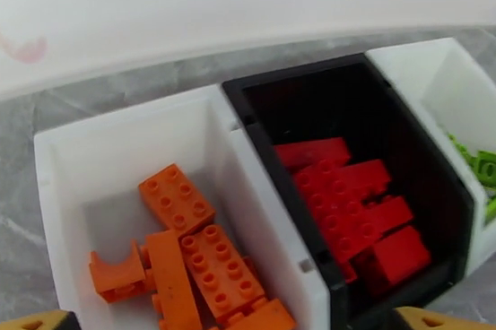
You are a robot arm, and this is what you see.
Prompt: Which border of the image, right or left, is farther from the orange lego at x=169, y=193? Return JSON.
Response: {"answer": "right"}

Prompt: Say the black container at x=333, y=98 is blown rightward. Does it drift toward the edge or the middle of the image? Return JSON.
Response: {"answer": "the edge"}

